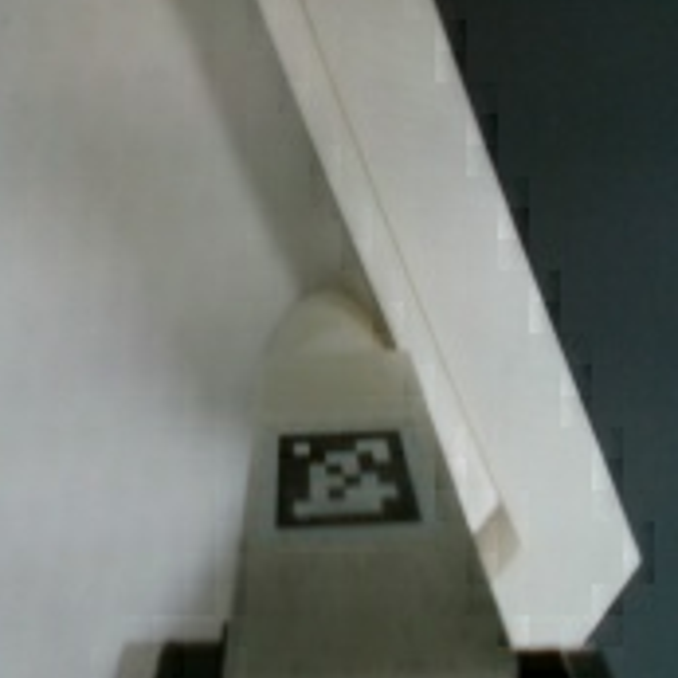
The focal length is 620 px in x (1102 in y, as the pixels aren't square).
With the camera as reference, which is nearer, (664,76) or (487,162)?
(487,162)

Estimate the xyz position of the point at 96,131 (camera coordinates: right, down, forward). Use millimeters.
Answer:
(-58, -28, 147)

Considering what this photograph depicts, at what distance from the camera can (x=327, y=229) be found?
0.507 ft

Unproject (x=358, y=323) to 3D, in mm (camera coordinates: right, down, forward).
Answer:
(5, -2, 143)

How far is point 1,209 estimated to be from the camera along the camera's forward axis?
14.7 centimetres

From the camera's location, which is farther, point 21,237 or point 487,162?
point 21,237

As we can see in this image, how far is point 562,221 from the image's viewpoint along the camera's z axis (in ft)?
0.53

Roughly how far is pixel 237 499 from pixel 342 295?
0.04 meters

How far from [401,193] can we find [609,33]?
6.6 centimetres

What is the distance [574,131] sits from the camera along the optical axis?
0.519 feet

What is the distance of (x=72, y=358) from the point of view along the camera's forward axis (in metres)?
0.15

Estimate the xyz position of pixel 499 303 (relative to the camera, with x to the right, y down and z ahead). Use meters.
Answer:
(0.034, -0.004, 0.132)

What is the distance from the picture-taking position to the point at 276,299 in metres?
0.16

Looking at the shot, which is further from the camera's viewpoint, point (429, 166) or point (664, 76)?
point (664, 76)

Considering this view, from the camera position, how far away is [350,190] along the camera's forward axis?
0.13 metres

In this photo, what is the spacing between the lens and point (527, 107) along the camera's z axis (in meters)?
0.16

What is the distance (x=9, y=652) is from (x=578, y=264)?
0.16 metres

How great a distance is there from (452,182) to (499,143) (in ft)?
0.12

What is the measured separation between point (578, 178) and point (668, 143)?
23mm

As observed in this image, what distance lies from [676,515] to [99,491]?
0.15 metres

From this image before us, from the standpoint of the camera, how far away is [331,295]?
0.503 ft
